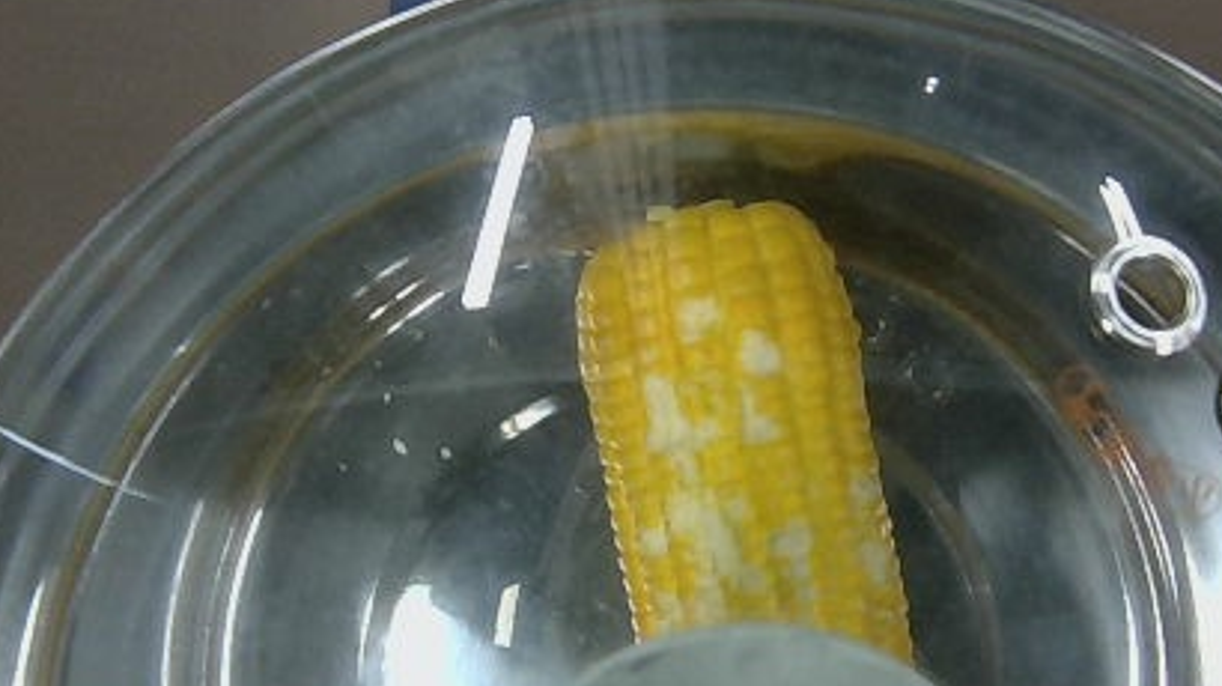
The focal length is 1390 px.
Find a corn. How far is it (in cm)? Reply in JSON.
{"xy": [716, 320], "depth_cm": 23.4}
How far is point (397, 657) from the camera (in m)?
0.287
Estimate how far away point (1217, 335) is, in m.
0.213
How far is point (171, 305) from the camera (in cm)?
20.0
